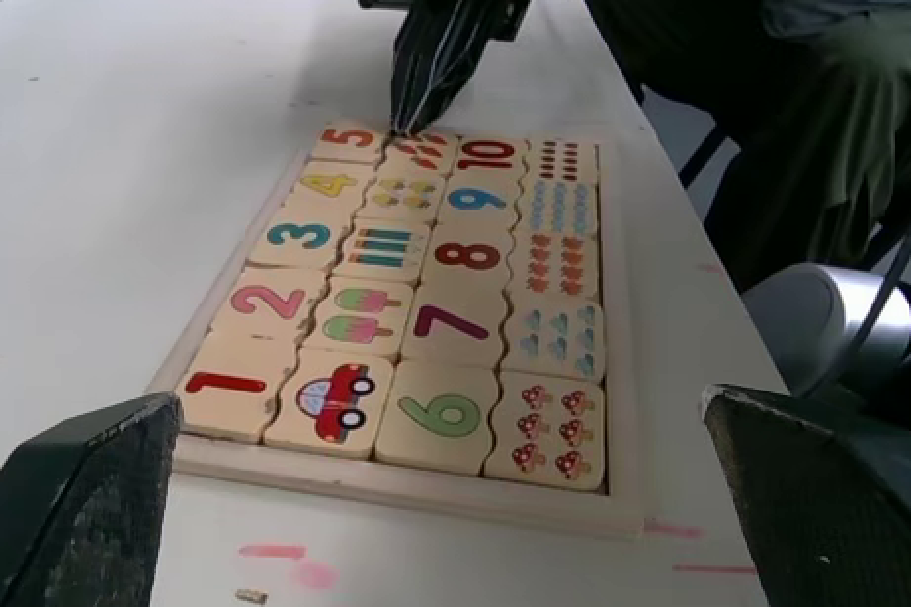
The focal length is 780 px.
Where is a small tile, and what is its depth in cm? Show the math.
Pixel: (550, 420)
Edge pixels: (493, 422), (603, 439)
Span in the image = sqrt((603 - 493)^2 + (439 - 422)^2) = 111 px
Physical span ≈ 2.8 cm
Depth = focal length * physical span / span in the image = 780 * 2.8 / 111 = 19.7 cm
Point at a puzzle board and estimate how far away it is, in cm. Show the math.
Pixel: (408, 341)
Edge pixels: (211, 294), (629, 341)
Span in the image = sqrt((629 - 211)^2 + (341 - 294)^2) = 421 px
Physical span ≈ 12.7 cm
Depth = focal length * physical span / span in the image = 780 * 12.7 / 421 = 23.5 cm
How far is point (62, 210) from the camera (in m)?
0.294
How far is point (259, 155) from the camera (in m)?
0.327
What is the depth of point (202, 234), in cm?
27.8
